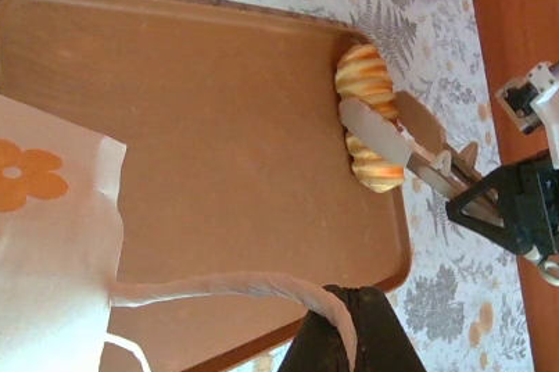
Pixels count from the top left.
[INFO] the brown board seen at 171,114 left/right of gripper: Left
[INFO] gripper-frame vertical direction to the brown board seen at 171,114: Down
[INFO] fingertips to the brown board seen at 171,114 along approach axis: 282 mm
